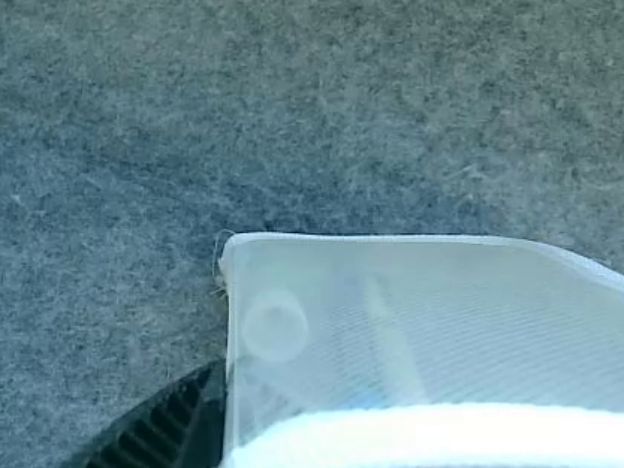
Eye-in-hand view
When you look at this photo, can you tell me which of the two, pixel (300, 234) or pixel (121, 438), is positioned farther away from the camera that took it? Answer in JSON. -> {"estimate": "pixel (300, 234)"}
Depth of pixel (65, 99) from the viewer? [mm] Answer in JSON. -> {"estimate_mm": 300}
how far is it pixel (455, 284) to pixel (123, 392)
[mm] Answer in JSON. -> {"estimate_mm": 137}
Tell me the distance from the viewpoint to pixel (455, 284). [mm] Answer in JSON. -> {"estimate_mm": 261}
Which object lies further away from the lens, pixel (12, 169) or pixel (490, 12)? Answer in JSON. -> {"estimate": "pixel (490, 12)"}
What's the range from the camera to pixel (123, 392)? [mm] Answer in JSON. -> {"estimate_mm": 263}
